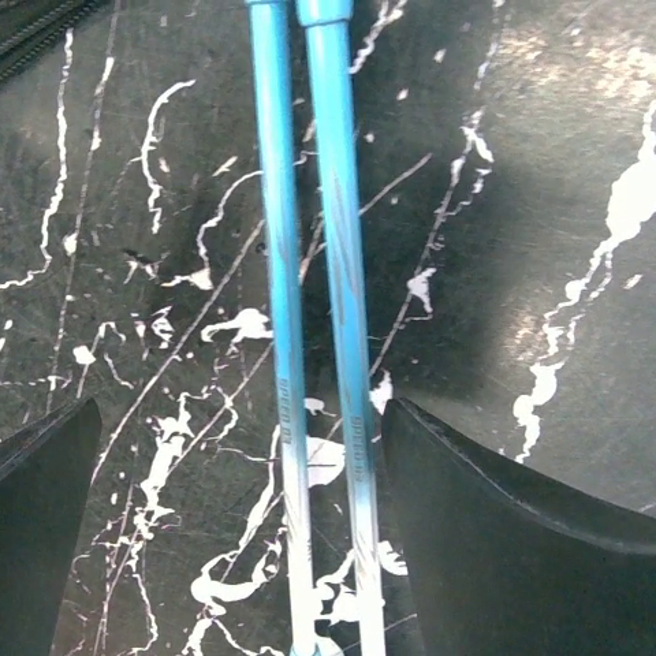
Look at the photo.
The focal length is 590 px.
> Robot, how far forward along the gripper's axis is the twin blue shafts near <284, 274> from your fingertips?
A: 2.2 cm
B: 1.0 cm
A
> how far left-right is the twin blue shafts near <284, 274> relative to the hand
right 1.1 cm
